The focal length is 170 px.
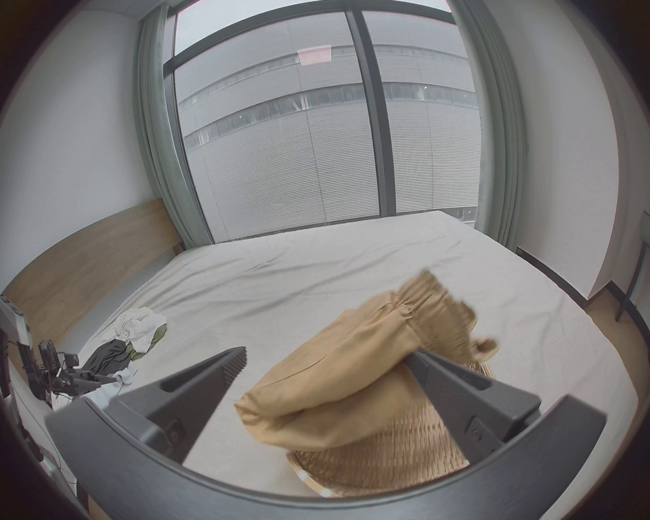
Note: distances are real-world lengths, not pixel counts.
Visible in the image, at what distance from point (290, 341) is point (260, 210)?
1.065 meters

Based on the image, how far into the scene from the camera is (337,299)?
0.469 meters

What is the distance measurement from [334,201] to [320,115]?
578mm

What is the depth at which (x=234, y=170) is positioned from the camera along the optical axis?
107.1 cm

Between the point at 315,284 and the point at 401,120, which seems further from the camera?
the point at 401,120

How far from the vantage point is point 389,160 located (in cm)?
92.4

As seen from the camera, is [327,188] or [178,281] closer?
[178,281]

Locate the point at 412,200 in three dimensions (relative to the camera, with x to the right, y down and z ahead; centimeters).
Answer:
(57.5, -39.4, 103.5)

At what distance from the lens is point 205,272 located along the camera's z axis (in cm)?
77.1

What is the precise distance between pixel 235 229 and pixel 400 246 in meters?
1.169

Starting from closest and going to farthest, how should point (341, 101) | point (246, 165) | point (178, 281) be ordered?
point (178, 281) < point (341, 101) < point (246, 165)

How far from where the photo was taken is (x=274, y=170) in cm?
107.8

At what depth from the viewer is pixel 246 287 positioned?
0.594 meters

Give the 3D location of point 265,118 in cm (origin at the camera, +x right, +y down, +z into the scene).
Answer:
(-38.2, -92.3, 91.9)

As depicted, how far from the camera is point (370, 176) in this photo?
1.092 m

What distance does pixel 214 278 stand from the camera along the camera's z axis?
0.696 m

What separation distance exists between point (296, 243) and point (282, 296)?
1.433 feet

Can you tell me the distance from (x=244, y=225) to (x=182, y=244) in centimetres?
59.2

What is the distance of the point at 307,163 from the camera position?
3.472 ft

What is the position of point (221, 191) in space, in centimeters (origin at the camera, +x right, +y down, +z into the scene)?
(-76.6, -51.6, 113.5)

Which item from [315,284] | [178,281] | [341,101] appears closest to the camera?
[315,284]

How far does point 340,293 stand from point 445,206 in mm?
1049

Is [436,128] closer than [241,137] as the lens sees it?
Yes
